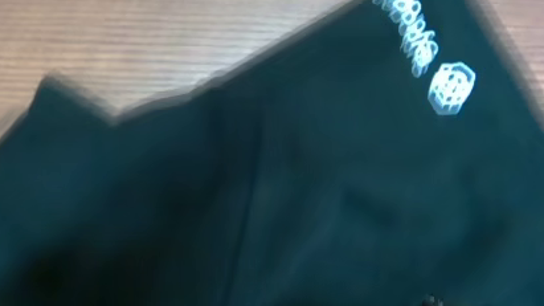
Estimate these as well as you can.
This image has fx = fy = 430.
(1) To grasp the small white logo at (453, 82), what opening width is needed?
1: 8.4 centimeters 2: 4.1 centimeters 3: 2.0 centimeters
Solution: 3
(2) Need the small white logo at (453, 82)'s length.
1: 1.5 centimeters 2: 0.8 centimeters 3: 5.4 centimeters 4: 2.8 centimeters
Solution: 4
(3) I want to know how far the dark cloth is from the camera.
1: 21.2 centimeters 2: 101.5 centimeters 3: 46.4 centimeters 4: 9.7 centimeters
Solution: 1
